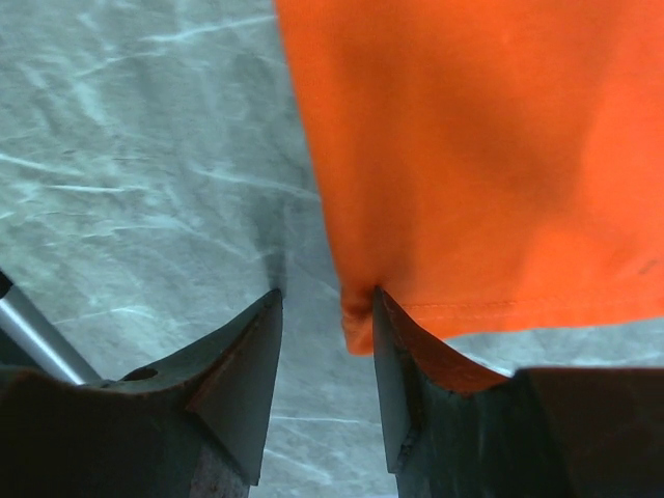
Is 3.1 cm more than the distance from the fingertips to the fabric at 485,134? nope
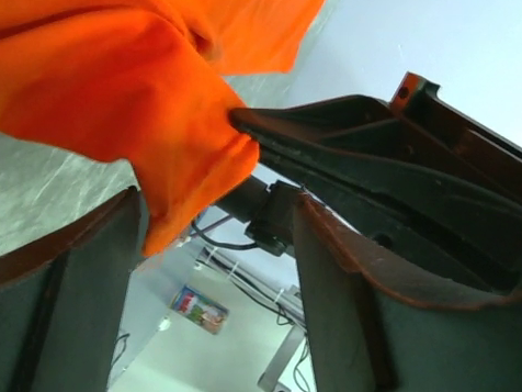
Is 3.4 cm more than the distance from the fingertips to the fabric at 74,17? nope
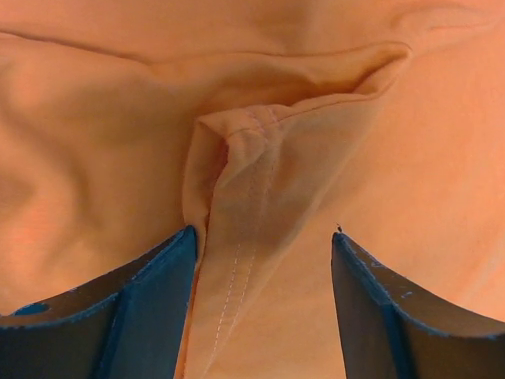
Is 3 cm more than the distance from the fingertips to the fabric at 265,100? nope
